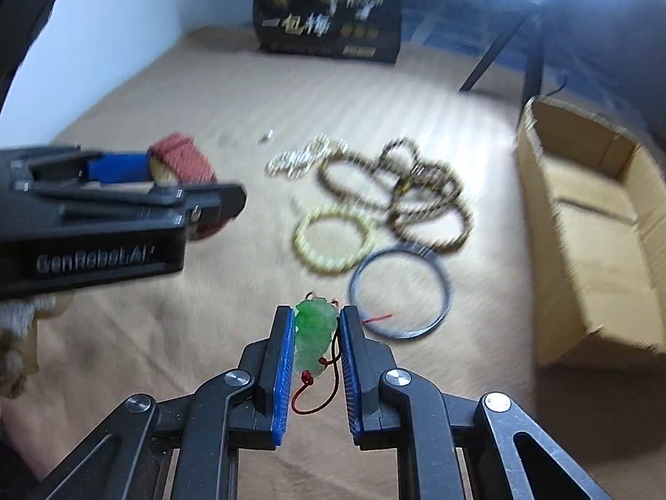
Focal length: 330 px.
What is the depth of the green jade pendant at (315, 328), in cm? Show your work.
True size: about 3.0 cm
Opposite edges: (313, 376), (317, 297)
Size in pixels = sqrt((317 - 313)^2 + (376 - 297)^2) = 79 px
Distance from the camera = focal length * true size / size in pixels = 330 * 3.0 / 79 = 12.5 cm
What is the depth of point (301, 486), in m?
0.14
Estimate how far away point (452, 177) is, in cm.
27.7
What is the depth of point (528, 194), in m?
0.24
